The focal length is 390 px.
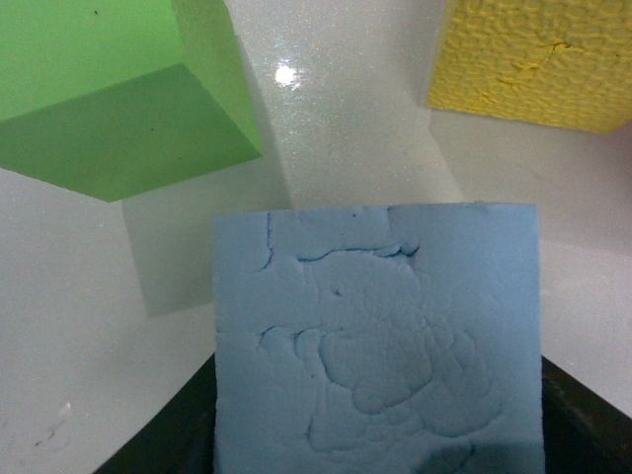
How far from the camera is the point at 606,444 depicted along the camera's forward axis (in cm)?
6.5

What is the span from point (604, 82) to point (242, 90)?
112 millimetres

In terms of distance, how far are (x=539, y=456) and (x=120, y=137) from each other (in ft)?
0.39

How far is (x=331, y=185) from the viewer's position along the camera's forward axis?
5.96 inches

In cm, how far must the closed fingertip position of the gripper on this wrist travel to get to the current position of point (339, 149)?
7.8

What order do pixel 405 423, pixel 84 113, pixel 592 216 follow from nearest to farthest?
pixel 405 423 < pixel 84 113 < pixel 592 216

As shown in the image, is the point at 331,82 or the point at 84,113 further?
the point at 331,82

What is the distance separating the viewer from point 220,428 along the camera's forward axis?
6.9cm

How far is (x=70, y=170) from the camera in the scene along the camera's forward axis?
0.383ft

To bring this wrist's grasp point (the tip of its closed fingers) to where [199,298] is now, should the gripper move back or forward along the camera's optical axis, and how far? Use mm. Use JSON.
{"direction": "forward", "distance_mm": 51}

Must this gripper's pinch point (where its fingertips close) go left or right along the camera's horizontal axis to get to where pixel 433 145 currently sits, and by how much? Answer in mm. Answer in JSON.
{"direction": "right", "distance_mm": 36}

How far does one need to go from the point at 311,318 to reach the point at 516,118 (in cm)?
11.2

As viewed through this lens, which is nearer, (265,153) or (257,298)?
(257,298)

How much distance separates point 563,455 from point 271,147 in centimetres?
13.0

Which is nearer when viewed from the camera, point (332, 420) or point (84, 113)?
point (332, 420)

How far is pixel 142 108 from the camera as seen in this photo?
0.321ft

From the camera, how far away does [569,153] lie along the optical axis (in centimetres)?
14.2

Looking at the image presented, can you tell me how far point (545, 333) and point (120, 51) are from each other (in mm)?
154

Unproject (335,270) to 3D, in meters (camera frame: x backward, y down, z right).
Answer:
(-0.071, 0.005, 0.003)

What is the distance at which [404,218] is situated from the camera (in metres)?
0.07

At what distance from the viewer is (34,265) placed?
16.1cm

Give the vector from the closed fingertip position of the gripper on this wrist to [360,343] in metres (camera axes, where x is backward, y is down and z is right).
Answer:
(0.032, -0.005, 0.000)

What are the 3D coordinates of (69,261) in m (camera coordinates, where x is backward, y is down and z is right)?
(-0.159, 0.008, -0.101)

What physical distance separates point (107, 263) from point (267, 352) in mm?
116

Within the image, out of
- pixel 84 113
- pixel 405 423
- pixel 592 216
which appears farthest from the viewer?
pixel 592 216

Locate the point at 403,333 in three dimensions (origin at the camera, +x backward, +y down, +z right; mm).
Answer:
(-68, 16, 15)

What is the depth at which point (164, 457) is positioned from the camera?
0.209 feet
